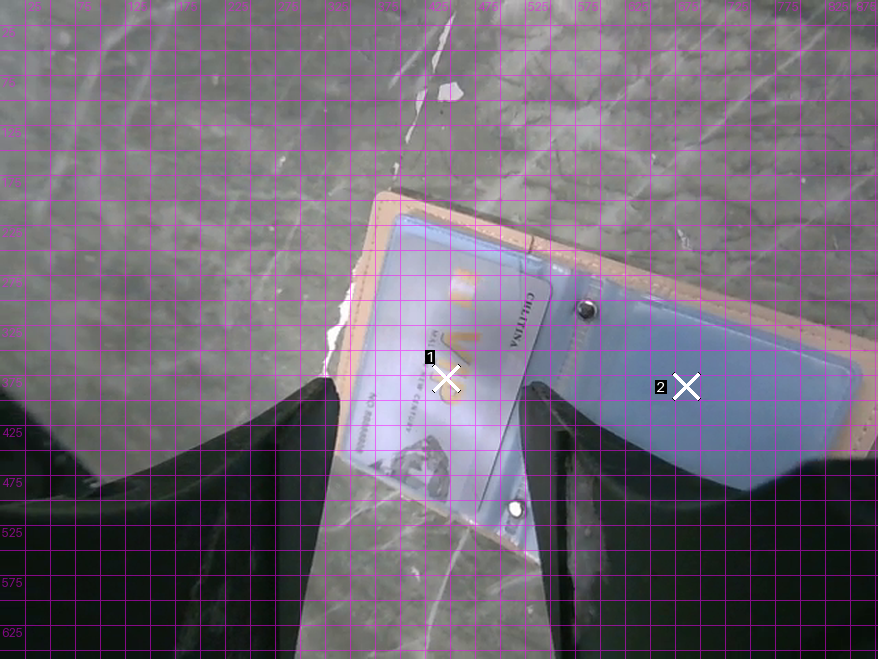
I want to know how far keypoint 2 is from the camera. approximately 6 inches
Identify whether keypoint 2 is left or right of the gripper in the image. right
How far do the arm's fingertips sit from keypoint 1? approximately 1 inch
